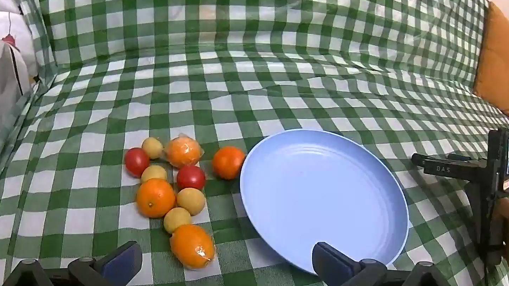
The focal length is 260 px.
narrower than 2 inches, the yellow fruit @ (189, 198)?
Yes

Which one is farther, camera-wise: the green checked cloth or the plain pale blue round plate? Reply in plain English.
Out of the green checked cloth and the plain pale blue round plate, the one further from the camera is the green checked cloth.

What's the z-distance of the yellow fruit @ (189, 198) from the camera? Reply in plain English.
The estimated depth of the yellow fruit @ (189, 198) from the camera is 10.0 inches.

